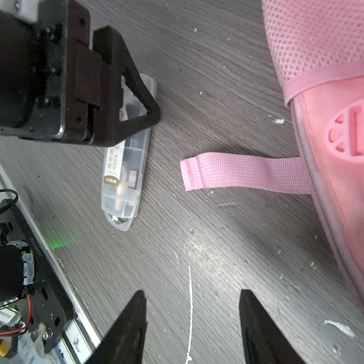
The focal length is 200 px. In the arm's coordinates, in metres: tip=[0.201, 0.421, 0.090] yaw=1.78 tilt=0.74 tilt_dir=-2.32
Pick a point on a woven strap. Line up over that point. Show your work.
Woven strap: at (243, 174)
Where the gripper would land: (236, 262)
Gap right in the image ~ 0.011 m
Gap up in the image ~ 0.063 m
Image right, in the arm's axes = (cos(yaw), sin(yaw)) = (cos(1.78), sin(1.78)) = (-0.208, 0.978)
Image up, in the arm's axes = (-sin(yaw), cos(yaw)) = (-0.978, -0.208)
Move = gap right * image right + gap up * image up = 0.011 * (-0.208, 0.978) + 0.063 * (-0.978, -0.208) = (-0.064, -0.002) m
Target = tip + move = (0.201, 0.421) + (-0.064, -0.002) = (0.137, 0.419) m
Length of the move = sqrt((-0.064)**2 + (-0.002)**2) = 0.064 m
Already lined up (within 0.02 m)? 0.064 >= 0.02, so no
